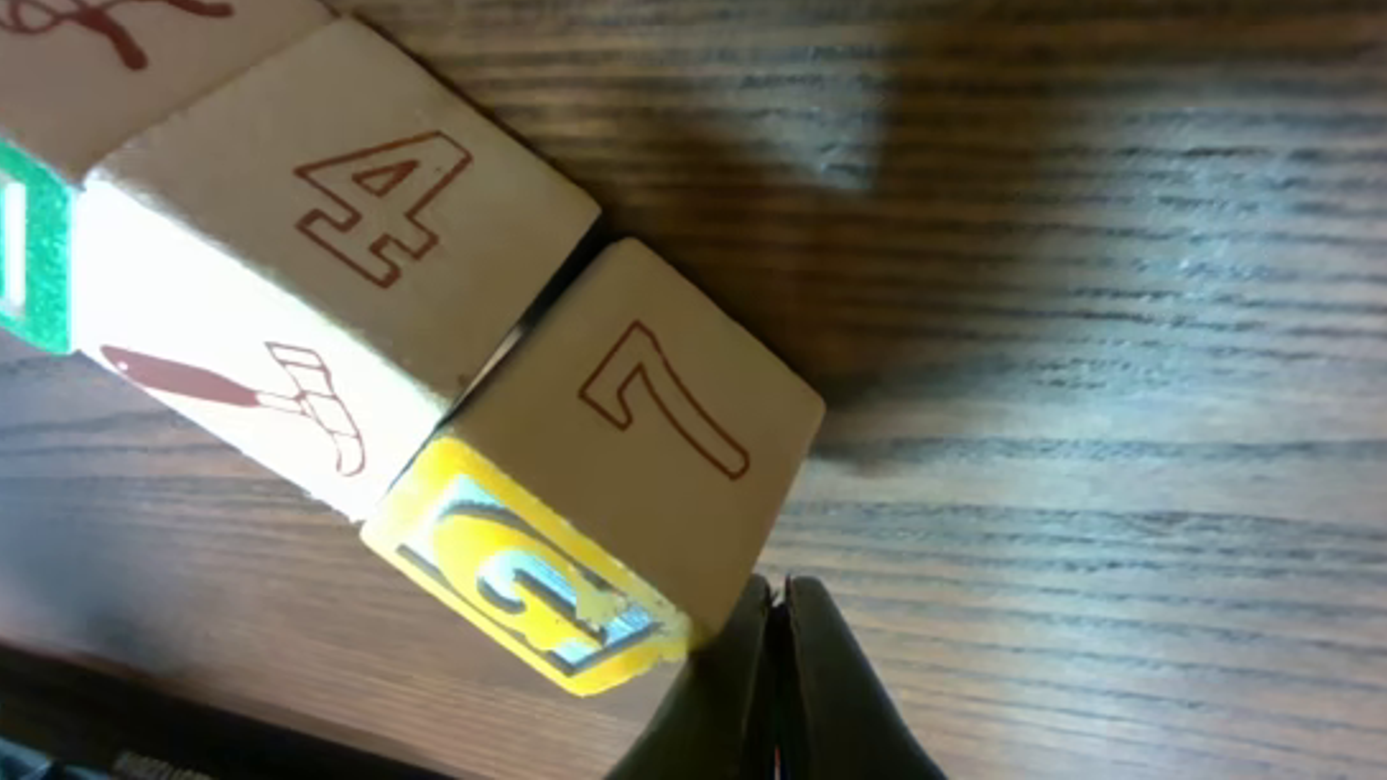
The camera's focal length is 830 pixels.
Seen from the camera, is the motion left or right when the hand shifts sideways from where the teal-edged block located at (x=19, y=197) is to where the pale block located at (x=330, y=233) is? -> right
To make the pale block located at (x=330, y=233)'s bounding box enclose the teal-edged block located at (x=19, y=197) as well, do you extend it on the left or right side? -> left
